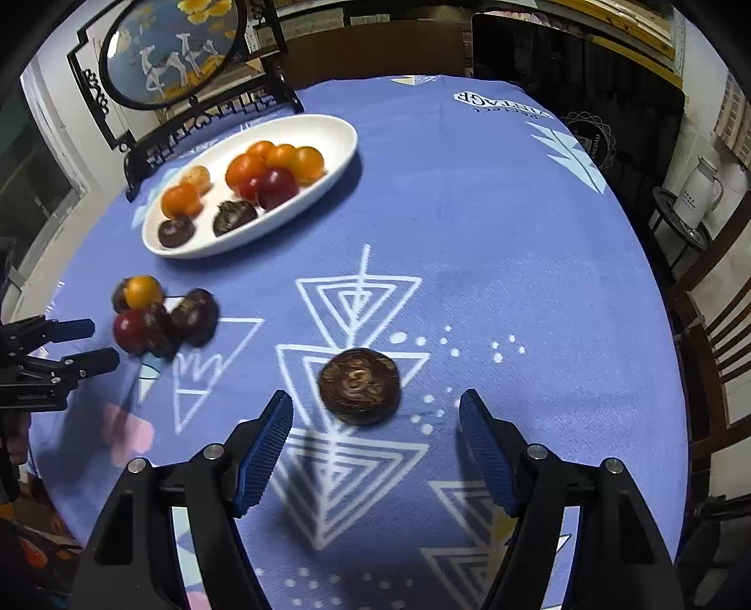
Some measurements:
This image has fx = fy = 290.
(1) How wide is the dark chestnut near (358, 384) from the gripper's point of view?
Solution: 1.6 inches
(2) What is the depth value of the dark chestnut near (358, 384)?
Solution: 5.3 inches
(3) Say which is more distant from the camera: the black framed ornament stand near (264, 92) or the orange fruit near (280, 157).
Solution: The black framed ornament stand
